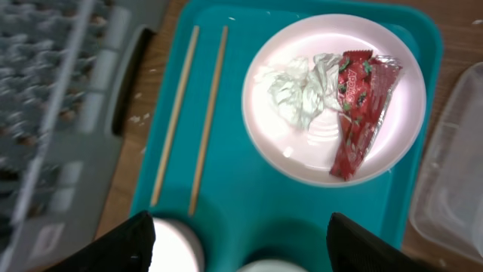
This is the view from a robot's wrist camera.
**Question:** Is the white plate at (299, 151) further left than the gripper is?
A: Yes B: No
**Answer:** B

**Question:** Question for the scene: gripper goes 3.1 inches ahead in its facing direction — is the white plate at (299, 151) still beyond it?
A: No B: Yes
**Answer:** B

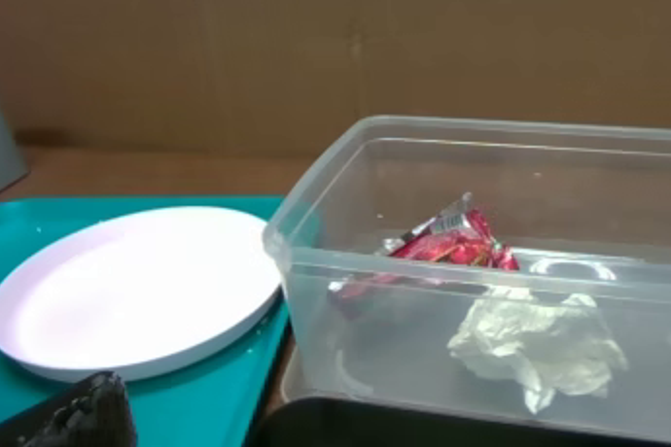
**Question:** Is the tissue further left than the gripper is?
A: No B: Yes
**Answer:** A

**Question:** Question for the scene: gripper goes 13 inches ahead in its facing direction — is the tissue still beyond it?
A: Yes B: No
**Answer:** B

